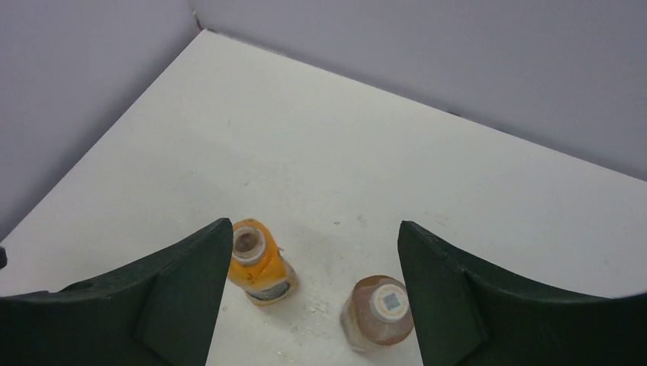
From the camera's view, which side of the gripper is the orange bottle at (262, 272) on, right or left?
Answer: Left.
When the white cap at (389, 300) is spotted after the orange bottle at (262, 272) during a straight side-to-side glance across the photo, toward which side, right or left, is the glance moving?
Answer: Right.
